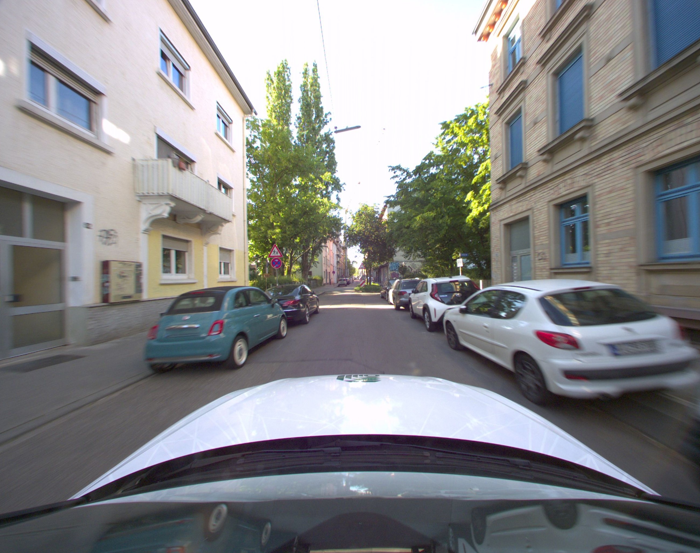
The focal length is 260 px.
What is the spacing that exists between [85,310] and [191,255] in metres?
4.34

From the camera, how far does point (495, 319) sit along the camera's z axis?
391cm

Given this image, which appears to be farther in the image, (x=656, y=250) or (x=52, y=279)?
(x=52, y=279)

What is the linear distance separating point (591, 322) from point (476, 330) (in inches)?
68.7

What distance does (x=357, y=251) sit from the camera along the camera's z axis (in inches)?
1302

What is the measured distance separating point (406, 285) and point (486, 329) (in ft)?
26.6

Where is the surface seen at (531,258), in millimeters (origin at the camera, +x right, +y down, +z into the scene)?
(5880, -583, 8373)

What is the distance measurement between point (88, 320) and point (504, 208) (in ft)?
42.4

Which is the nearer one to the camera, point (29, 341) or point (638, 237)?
point (638, 237)

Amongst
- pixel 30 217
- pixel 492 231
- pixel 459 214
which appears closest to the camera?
pixel 30 217

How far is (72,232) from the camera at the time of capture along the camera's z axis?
6.16 metres

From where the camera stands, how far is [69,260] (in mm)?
6132

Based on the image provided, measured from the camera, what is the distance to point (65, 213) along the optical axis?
6110mm

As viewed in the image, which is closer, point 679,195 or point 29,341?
point 679,195

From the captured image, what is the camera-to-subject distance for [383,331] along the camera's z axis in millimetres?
7485

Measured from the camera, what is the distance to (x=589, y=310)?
3.00 meters

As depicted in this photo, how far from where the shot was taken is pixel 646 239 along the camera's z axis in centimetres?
509

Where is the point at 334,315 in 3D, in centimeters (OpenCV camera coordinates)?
(-65, 159, 1089)

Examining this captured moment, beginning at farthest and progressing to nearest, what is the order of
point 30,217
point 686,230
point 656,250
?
point 30,217
point 656,250
point 686,230

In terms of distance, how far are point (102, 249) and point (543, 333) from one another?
9.15 meters

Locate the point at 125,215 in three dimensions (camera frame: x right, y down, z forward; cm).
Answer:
(-610, -163, 723)

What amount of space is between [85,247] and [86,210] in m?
0.86

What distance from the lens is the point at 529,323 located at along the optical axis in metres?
3.26
